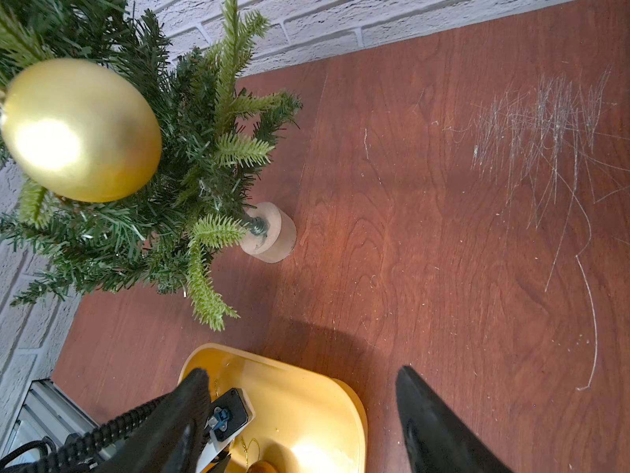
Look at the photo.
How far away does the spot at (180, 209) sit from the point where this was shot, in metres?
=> 0.218 m
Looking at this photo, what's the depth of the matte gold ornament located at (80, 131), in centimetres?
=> 9.8 cm
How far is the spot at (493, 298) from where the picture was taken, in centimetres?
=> 28.7 cm
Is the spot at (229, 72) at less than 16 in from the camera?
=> yes
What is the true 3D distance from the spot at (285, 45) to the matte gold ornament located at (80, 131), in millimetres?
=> 527 mm
